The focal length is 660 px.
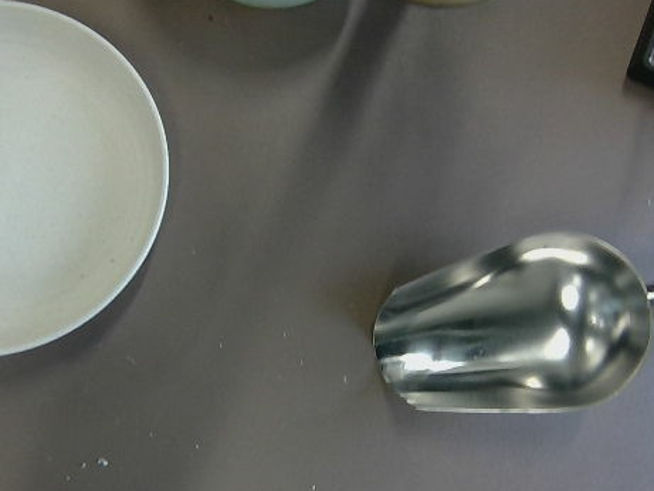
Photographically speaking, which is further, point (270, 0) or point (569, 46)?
point (569, 46)

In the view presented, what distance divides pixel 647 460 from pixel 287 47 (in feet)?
1.097

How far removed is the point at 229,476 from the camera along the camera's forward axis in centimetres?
36.4

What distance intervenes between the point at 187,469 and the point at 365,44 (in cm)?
27.9

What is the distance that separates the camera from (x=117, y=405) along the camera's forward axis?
363 millimetres

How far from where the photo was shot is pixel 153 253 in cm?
38.2

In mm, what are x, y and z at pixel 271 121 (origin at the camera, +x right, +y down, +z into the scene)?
(-34, -76, 405)

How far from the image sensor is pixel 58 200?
37.9cm

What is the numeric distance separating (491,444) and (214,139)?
9.68 inches

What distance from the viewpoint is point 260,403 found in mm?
374

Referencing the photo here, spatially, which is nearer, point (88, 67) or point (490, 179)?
point (88, 67)

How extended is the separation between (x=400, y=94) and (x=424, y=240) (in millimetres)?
94

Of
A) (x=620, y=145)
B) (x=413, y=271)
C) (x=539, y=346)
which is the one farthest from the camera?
(x=620, y=145)

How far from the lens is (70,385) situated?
362mm

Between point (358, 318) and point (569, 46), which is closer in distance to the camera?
point (358, 318)

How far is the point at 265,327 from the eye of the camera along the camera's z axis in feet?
1.253

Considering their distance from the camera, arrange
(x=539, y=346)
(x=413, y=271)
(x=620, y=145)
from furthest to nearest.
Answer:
(x=620, y=145)
(x=413, y=271)
(x=539, y=346)

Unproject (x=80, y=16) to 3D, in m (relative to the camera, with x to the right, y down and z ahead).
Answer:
(-0.152, -0.141, 0.403)

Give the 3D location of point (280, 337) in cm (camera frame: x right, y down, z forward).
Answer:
(-2.7, 5.4, 38.2)

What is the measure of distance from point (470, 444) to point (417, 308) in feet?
0.288

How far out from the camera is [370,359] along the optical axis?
387mm

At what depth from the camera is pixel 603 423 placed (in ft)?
1.310

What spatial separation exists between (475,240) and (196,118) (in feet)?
0.614
